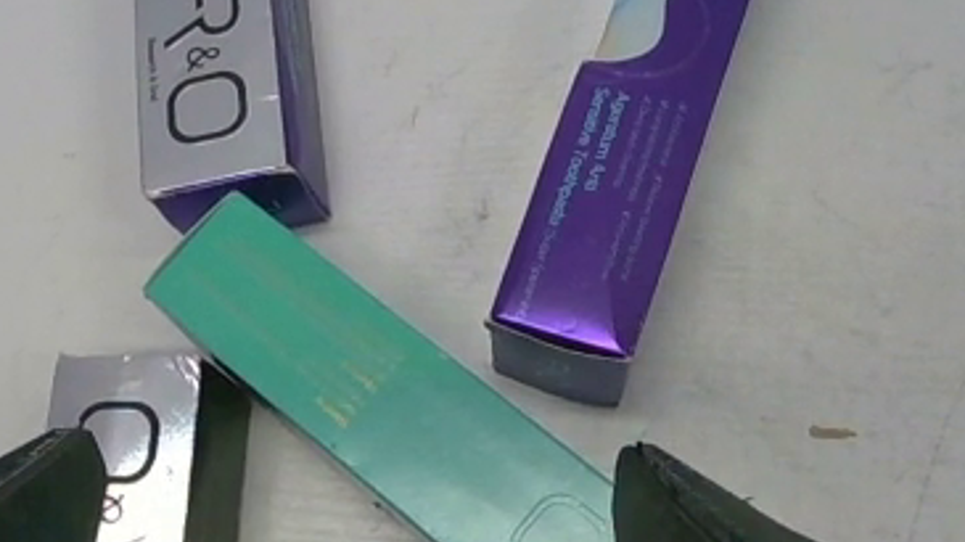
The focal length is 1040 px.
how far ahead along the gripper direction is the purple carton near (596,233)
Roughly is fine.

117 mm

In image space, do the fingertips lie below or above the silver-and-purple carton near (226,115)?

below

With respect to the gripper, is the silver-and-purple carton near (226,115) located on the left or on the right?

left

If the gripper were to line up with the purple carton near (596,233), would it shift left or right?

right

